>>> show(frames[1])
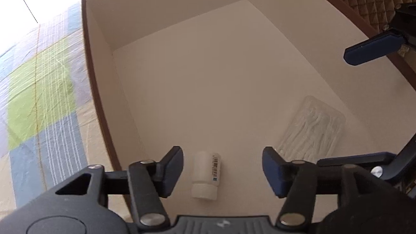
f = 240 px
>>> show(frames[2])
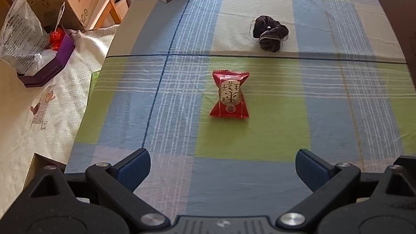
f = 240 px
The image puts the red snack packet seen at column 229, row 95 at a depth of 30 cm.
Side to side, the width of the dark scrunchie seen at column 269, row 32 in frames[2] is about 5 cm.
